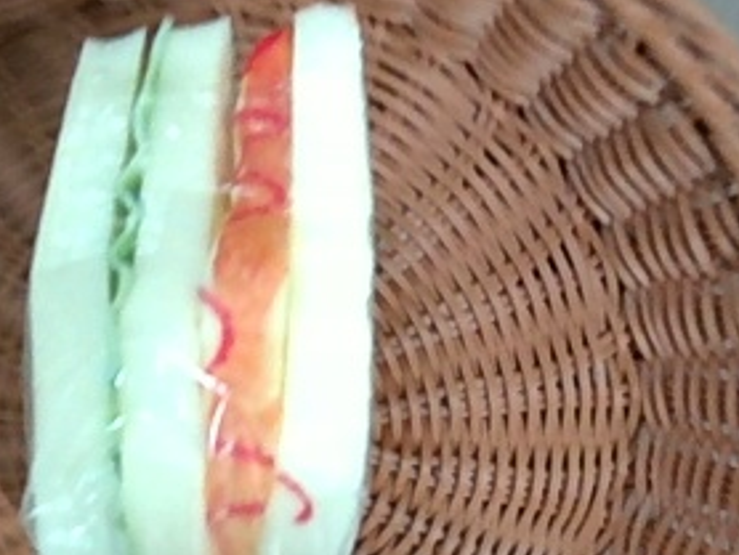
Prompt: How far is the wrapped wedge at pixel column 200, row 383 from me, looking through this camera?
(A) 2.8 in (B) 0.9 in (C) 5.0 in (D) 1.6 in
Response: (C) 5.0 in

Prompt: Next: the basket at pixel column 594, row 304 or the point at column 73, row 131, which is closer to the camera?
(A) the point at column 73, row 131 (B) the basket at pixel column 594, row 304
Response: (A) the point at column 73, row 131

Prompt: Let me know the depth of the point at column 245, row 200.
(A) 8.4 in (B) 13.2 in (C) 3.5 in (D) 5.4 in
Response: (D) 5.4 in

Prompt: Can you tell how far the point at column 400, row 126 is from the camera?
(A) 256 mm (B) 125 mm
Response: (A) 256 mm

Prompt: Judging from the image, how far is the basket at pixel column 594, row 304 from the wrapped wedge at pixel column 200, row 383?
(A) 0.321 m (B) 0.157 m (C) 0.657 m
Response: (B) 0.157 m

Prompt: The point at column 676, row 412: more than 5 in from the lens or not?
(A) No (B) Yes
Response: (B) Yes

